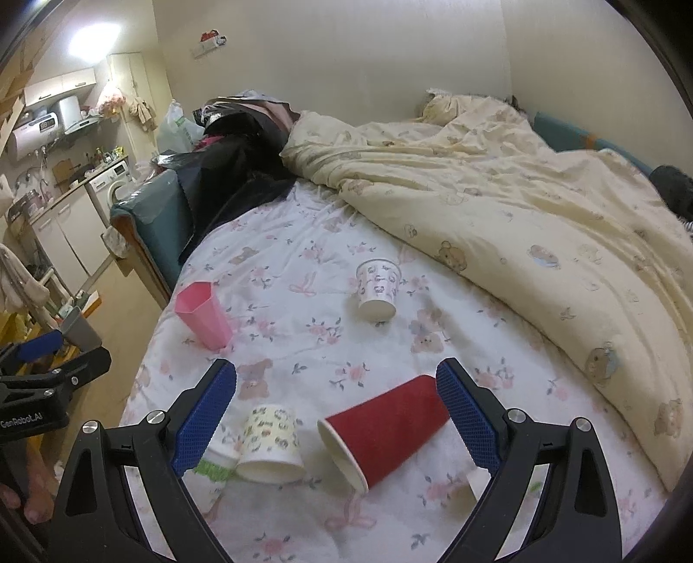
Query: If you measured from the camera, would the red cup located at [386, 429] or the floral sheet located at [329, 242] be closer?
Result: the red cup
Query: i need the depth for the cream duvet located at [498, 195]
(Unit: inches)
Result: 19.1 in
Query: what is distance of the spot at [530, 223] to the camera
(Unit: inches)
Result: 14.5 in
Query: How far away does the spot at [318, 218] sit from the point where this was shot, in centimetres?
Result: 61.0 cm
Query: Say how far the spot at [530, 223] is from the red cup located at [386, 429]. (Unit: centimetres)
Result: 41.5 cm
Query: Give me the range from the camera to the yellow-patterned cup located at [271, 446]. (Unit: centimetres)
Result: 20.7 cm
